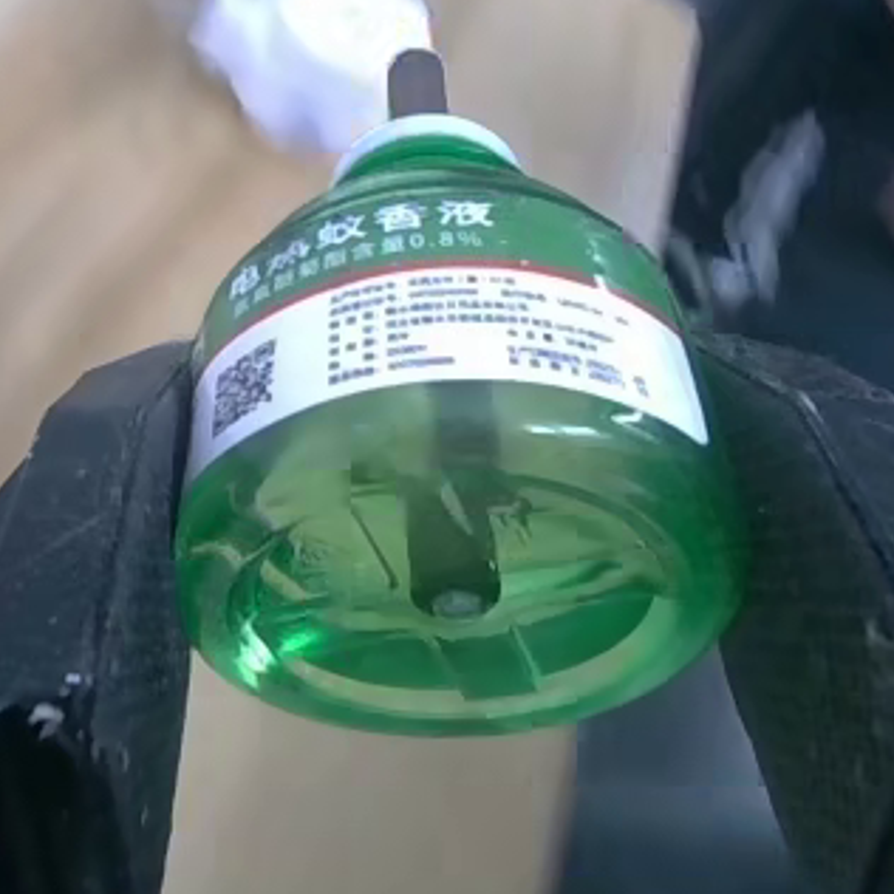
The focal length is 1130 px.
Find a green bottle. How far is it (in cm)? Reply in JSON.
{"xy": [459, 521], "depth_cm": 7.4}
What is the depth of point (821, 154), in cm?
86.0
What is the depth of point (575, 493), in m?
0.072
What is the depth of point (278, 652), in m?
0.086
